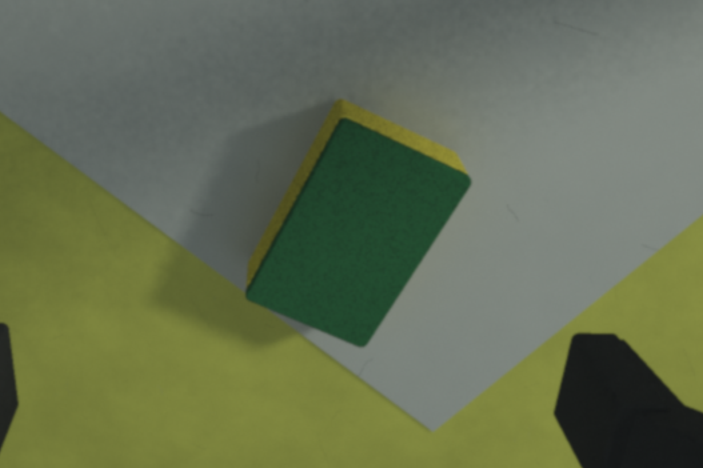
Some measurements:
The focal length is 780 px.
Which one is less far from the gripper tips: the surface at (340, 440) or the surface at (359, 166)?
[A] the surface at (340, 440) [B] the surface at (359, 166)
B
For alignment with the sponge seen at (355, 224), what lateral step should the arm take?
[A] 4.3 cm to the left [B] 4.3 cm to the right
B
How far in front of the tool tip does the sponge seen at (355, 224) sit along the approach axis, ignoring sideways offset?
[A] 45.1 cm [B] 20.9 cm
B
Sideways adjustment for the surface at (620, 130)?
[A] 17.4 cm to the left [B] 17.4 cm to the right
B
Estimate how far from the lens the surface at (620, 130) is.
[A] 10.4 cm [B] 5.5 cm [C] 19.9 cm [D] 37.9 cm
D
